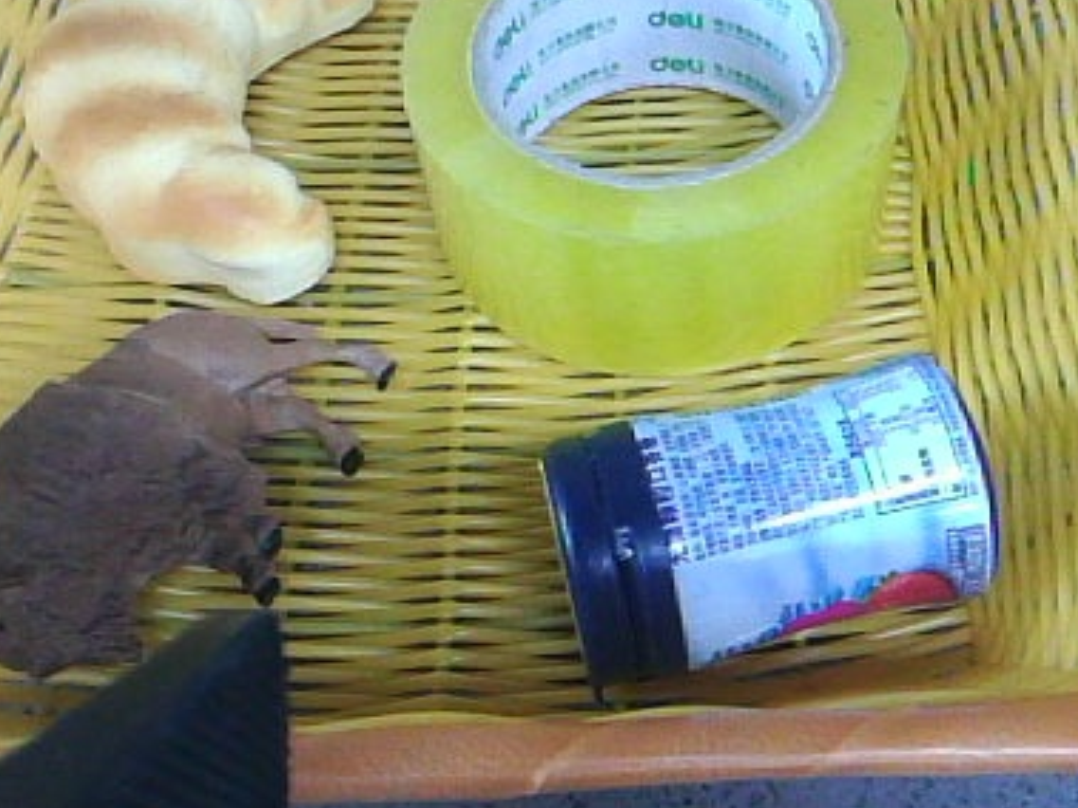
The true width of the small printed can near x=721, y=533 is 0.042 m.
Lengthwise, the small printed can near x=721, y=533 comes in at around 0.077 m.
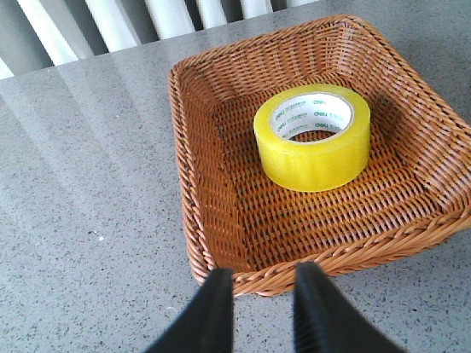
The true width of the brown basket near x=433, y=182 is 0.235 m.
